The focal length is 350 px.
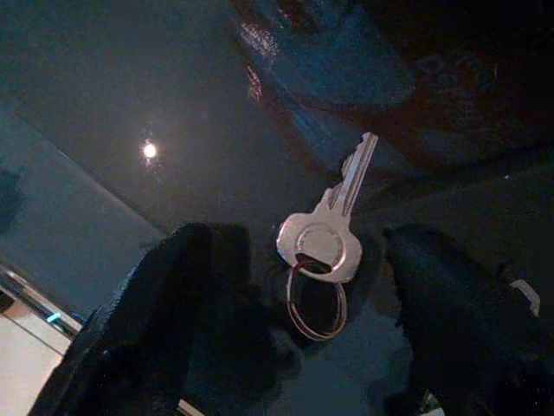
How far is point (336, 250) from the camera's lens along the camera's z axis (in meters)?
0.109

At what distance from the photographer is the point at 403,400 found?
11.4cm

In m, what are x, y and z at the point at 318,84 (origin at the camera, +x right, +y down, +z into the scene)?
(0.015, -0.042, 0.121)

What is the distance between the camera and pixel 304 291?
112 millimetres

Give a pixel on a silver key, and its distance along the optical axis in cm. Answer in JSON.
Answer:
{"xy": [327, 228], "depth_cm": 11.0}

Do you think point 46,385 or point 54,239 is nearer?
point 46,385

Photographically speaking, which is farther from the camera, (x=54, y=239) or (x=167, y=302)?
(x=54, y=239)

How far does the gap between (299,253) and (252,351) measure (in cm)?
3.4

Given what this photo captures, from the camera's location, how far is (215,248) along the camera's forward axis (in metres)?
0.112

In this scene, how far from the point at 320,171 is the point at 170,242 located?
0.180ft

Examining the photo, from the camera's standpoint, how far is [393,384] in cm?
11.5

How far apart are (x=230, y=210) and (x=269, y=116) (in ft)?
0.112

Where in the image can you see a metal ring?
(316, 298)

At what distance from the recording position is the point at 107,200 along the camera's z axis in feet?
0.365

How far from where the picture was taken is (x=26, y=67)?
0.110 meters

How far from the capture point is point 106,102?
0.112 meters

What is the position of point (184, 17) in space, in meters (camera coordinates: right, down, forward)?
(-0.031, -0.062, 0.117)

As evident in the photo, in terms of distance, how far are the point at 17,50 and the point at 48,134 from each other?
2.8 cm
